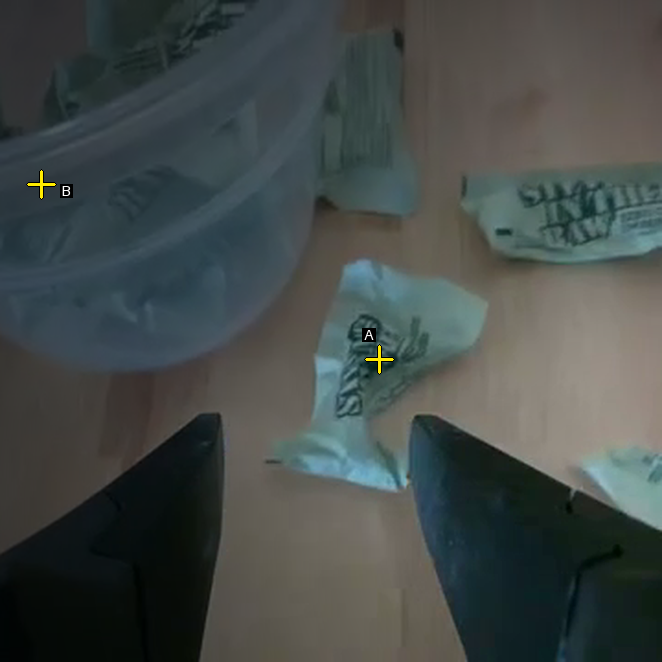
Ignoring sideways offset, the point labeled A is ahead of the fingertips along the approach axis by 0.9 inches.
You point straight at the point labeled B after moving 1.3 inches left and 1.9 inches up.
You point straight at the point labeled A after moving 0.6 inches right and 0.3 inches up.
